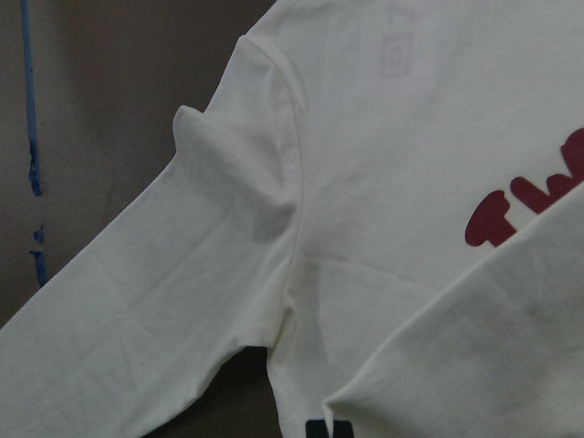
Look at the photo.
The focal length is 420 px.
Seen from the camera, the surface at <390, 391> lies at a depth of 18.6 cm.
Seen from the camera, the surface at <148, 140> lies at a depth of 32.0 cm.
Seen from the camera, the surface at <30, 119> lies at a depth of 37.6 cm.
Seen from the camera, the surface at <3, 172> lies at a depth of 37.6 cm.
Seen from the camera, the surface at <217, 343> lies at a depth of 26.5 cm.
